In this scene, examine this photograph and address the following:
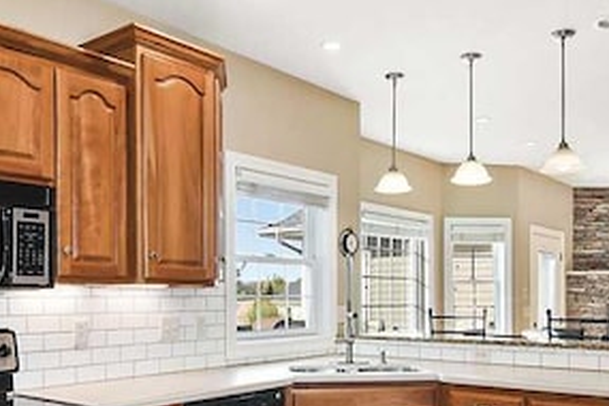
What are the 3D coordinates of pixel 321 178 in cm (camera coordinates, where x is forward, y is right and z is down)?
(472, 12, -15)

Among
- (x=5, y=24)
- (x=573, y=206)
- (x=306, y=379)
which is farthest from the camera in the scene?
(x=573, y=206)

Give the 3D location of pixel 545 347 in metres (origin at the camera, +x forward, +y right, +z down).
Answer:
(3.75, 1.33, 0.79)

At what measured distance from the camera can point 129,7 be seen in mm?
3619

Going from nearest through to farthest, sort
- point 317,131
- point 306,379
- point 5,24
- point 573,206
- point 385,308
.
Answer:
point 5,24 < point 306,379 < point 317,131 < point 385,308 < point 573,206

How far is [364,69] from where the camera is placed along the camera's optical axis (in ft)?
14.7

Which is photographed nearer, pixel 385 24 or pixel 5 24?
pixel 5 24

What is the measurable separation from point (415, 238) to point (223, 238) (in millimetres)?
3320

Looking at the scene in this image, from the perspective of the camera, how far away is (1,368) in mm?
2831

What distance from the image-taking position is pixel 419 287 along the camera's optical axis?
268 inches

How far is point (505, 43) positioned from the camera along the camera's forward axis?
4.02 m

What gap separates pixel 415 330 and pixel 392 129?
2002mm

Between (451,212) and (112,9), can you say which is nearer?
(112,9)

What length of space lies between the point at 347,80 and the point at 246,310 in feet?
5.40

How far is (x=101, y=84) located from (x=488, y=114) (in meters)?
3.28

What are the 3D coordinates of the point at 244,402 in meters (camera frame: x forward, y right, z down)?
(3.18, -0.27, 0.92)

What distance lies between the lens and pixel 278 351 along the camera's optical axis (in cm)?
426

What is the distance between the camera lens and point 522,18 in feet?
12.0

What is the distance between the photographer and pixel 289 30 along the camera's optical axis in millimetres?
3890

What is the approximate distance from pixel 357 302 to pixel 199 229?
7.00ft

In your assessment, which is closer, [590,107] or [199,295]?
[199,295]

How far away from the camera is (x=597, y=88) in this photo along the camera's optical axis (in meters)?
4.82

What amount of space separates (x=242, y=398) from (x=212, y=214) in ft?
2.93
